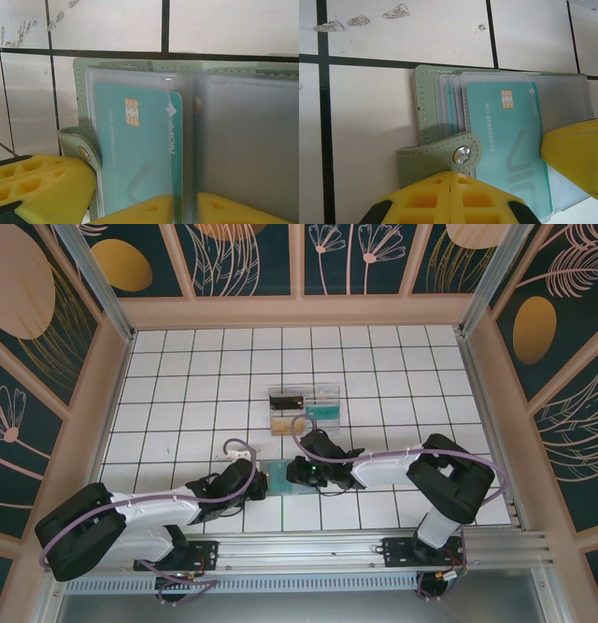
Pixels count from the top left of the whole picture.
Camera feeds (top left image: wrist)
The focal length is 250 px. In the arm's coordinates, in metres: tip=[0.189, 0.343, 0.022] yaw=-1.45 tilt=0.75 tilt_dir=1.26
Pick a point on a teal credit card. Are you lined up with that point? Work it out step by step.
Teal credit card: pixel (139, 149)
Going straight down, the gripper lands at: (185, 206)
Offset right in the image ≈ -0.022 m
Offset up in the image ≈ 0.019 m
Image right, in the arm's axes = (cos(yaw), sin(yaw)) = (cos(-1.45), sin(-1.45)) = (0.121, -0.993)
Image up, in the arm's axes = (-sin(yaw), cos(yaw)) = (0.993, 0.121)
Move = offset right · image right + offset up · image up = -0.022 · (0.121, -0.993) + 0.019 · (0.993, 0.121) = (0.016, 0.024) m
New position = tip + move = (0.189, 0.343) + (0.016, 0.024) = (0.205, 0.367) m
Distance to move = √(0.016² + 0.024²) = 0.029 m
Lined up (within 0.02 m)? 0.029 ≥ 0.02, so no
